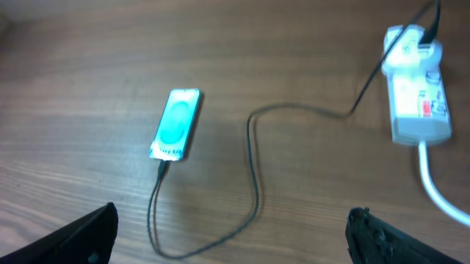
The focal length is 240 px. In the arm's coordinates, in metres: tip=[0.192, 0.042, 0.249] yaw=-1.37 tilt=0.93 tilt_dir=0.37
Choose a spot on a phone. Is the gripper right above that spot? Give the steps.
Phone: at (169, 146)
Spot straight below the gripper: (274, 245)
Offset right in the image ≈ -0.175 m
Offset up in the image ≈ 0.161 m
Image right, in the arm's axes = (cos(yaw), sin(yaw)) = (cos(-1.37), sin(-1.37)) = (0.199, -0.980)
Image up, in the arm's axes = (-sin(yaw), cos(yaw)) = (0.980, 0.199)
Move = offset right × image right + offset up × image up = -0.175 × (0.199, -0.980) + 0.161 × (0.980, 0.199) = (0.123, 0.204) m
Target = tip + move = (0.192, 0.042) + (0.123, 0.204) = (0.315, 0.246) m
Distance to move = √(0.123² + 0.204²) = 0.238 m
Lined up (within 0.02 m)? 0.238 ≥ 0.02, so no
